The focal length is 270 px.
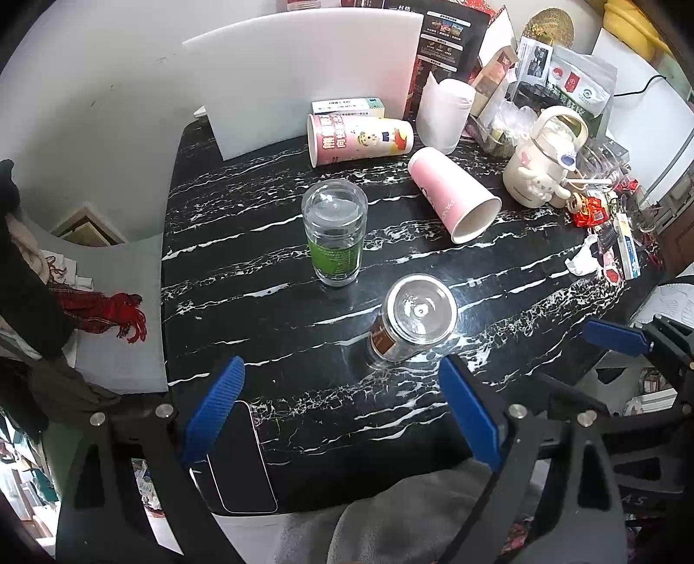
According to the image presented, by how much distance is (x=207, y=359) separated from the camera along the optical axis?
305 millimetres

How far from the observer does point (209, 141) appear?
47.8 centimetres

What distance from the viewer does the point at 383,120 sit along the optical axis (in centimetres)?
38.5

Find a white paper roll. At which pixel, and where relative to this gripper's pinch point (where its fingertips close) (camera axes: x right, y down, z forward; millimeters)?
(442, 113), offset (175, -324, 249)

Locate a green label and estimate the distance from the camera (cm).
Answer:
[335,259], 27.3 cm

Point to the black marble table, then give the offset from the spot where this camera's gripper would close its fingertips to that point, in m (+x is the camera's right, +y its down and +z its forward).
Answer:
[269, 329], offset (-0.092, 0.030, 0.193)

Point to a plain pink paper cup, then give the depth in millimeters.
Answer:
[453,193], 320 millimeters

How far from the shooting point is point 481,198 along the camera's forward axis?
296 millimetres

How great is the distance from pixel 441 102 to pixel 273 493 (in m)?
0.63

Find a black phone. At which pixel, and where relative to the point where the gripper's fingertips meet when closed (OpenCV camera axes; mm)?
[241, 460], offset (-122, 184, 118)

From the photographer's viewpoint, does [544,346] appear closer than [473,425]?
No

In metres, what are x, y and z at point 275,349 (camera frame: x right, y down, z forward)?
(-0.082, 0.088, 0.313)

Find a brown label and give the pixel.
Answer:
[383,340]

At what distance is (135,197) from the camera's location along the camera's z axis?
2.163 feet

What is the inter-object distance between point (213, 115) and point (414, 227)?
390mm

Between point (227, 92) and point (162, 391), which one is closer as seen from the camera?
point (227, 92)

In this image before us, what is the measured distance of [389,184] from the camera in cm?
41.7

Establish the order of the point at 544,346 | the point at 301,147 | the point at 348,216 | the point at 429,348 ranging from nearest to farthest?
the point at 429,348 → the point at 348,216 → the point at 544,346 → the point at 301,147

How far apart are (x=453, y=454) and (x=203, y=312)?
0.38 m

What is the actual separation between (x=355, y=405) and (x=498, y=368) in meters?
0.20

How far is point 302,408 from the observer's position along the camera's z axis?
28.5 cm

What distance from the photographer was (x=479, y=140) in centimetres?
46.1

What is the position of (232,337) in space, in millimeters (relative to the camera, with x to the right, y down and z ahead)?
(-142, 76, 318)
